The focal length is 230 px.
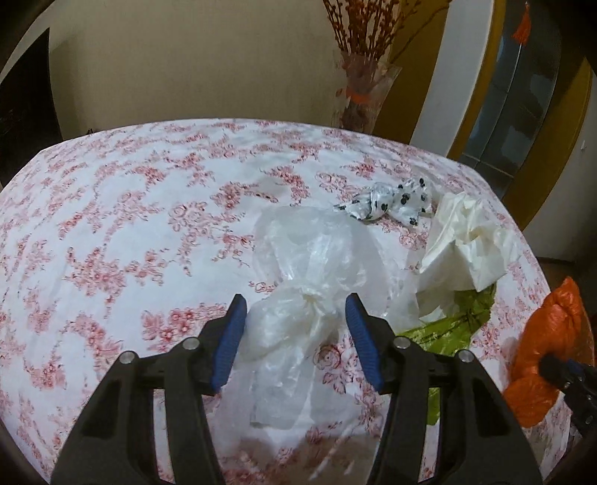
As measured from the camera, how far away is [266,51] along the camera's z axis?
0.503 metres

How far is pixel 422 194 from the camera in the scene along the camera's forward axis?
21.1 cm

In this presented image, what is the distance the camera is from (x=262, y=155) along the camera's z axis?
258 millimetres

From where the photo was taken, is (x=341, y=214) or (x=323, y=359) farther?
(x=341, y=214)

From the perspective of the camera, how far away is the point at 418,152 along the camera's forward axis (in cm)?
34.6

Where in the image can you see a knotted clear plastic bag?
(310, 254)

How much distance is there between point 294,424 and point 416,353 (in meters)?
0.075

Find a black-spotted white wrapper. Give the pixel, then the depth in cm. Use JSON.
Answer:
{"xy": [392, 198], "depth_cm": 20.1}

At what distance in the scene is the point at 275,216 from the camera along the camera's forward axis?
18.6cm

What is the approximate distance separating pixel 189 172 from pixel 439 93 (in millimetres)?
822

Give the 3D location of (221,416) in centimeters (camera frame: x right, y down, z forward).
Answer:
(-3.9, 9.1, 9.0)

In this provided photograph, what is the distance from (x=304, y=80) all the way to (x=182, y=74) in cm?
40.5

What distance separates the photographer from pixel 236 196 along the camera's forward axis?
0.203 meters

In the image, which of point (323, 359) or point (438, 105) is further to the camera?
point (438, 105)

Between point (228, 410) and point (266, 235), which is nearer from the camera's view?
point (228, 410)

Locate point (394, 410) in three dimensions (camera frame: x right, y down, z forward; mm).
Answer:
(27, 46, 47)

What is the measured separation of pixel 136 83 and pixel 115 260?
2.683ft

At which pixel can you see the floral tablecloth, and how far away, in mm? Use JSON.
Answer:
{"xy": [112, 224], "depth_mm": 162}

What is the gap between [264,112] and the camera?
26.26 inches

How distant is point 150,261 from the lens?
146mm
